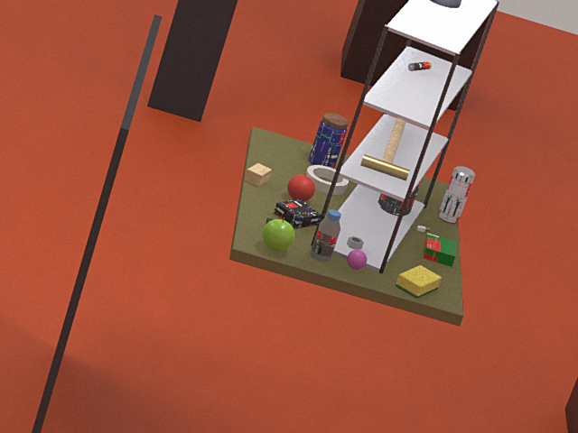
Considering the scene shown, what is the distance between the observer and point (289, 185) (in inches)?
212.85

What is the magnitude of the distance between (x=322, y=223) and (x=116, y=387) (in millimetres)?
1073

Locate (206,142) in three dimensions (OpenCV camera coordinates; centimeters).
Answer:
(-27.2, -24.5, 758.9)

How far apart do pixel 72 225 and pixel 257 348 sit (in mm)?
734

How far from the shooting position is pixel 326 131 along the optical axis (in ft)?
18.36

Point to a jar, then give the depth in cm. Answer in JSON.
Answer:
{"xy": [329, 140], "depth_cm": 560.3}

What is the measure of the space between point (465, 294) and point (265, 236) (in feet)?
6.87

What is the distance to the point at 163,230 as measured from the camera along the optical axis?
6896 mm

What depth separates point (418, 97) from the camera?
5.20 metres

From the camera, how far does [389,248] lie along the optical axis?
517.6cm

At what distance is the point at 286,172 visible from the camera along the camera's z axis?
555.8cm

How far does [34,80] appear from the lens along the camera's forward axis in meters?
7.62

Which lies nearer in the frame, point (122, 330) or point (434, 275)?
point (434, 275)

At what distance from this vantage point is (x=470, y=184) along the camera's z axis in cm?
553.5

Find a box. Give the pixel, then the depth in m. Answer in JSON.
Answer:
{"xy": [297, 214], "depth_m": 5.289}

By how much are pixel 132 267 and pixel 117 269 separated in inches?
2.11

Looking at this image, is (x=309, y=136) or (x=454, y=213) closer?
(x=454, y=213)

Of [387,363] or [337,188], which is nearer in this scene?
[337,188]

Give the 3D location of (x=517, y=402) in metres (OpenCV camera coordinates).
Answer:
(0.650, 0.532, 6.569)
